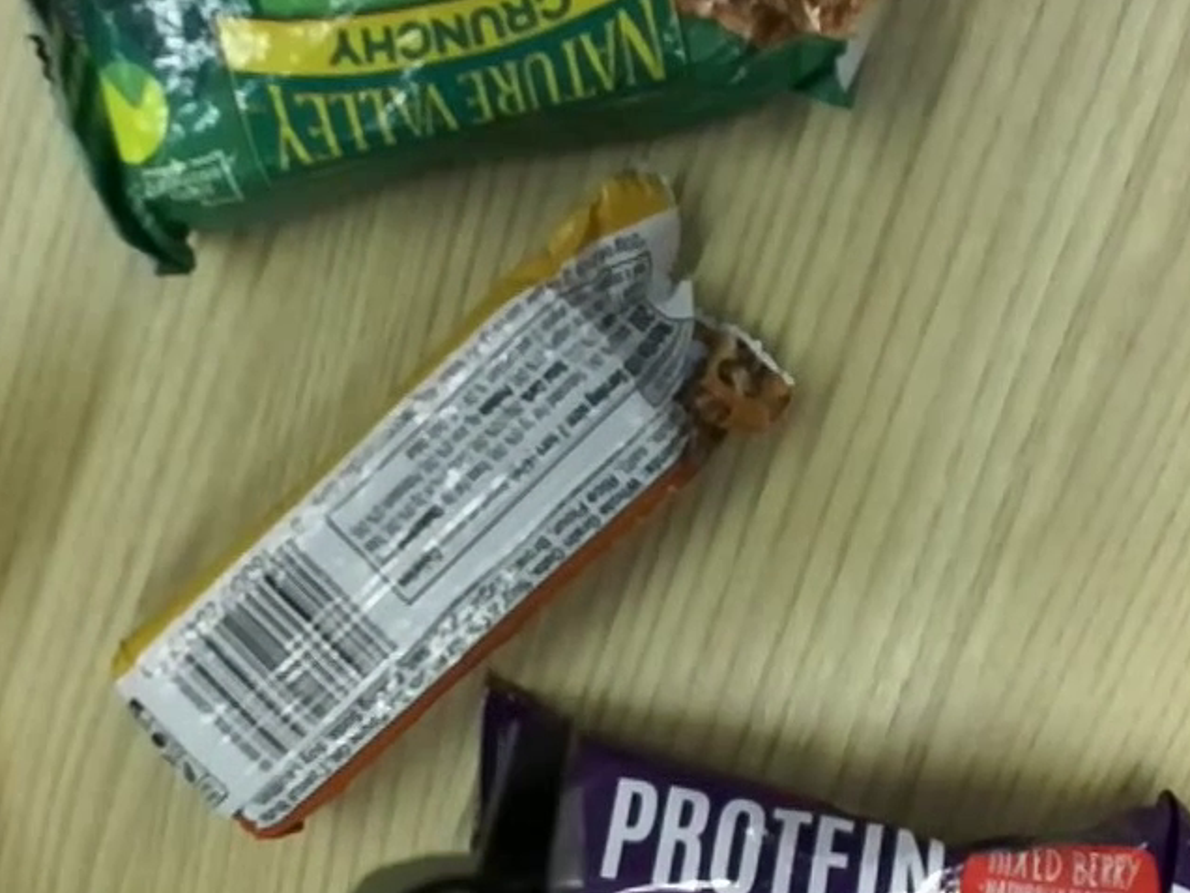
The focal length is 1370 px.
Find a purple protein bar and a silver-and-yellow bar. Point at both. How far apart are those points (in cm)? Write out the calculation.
Purple protein bar: pixel (773, 849), depth ≈ 22.5 cm
Silver-and-yellow bar: pixel (418, 513), depth ≈ 21.4 cm
Gap across the image ≈ 7.8 cm
Depth gap = 22.5 − 21.4 = 1.1 cm
Distance = √(gap across the image² + depth gap²) = √(7.8² + 1.1²) = 7.9 cm
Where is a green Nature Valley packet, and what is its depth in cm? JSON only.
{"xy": [457, 85], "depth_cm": 20.1}
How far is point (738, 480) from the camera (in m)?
0.239
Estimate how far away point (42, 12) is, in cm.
20.1
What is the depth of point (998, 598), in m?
0.244
